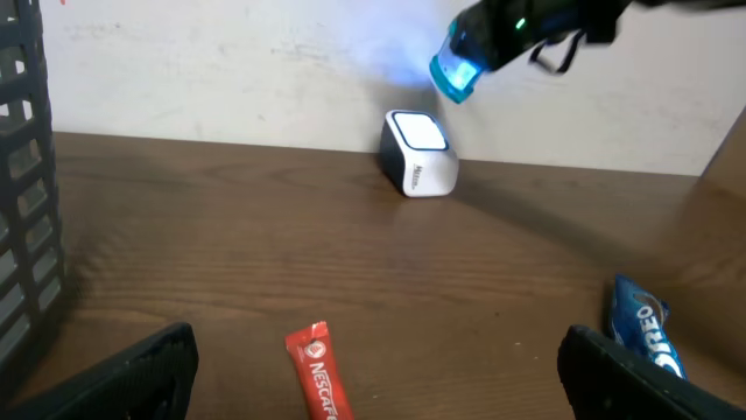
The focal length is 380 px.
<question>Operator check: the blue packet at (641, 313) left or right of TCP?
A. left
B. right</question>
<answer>B. right</answer>
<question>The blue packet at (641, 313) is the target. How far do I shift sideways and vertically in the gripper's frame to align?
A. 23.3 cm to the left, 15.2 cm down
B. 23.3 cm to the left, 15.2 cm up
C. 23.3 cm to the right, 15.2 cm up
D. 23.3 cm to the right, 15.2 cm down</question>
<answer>D. 23.3 cm to the right, 15.2 cm down</answer>
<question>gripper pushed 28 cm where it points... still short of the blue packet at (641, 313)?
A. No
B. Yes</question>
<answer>A. No</answer>
